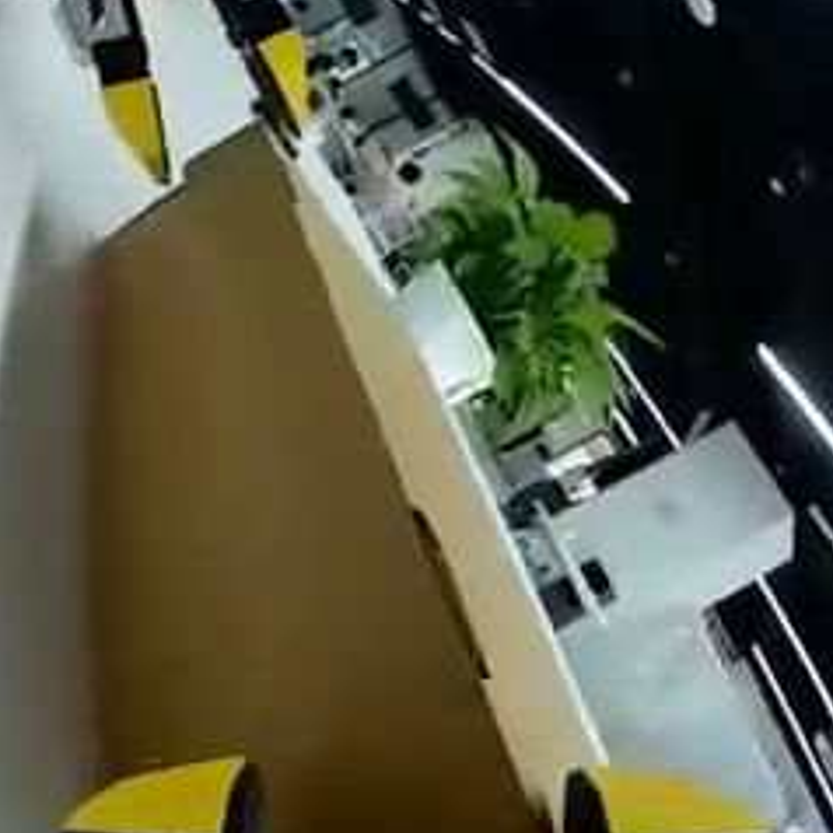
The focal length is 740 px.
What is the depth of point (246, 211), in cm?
25.0
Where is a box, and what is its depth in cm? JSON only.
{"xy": [309, 593], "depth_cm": 15.0}
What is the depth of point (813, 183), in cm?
283.1
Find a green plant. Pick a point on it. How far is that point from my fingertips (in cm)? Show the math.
Where the fingertips would meet: pixel (448, 740), depth ≈ 12.8 cm
Green plant: pixel (526, 253), depth ≈ 82.7 cm
Forward = object depth - fingertip depth = 82.7 - 12.8 = 69.9 cm
Right of the fingertips ≈ 15.0 cm
Down from the fingertips ≈ -27.1 cm
Distance = √(forward² + right² + down²) = √(69.9² + 15.0² + (-27.1)²) = 76.5 cm
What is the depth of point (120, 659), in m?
0.172
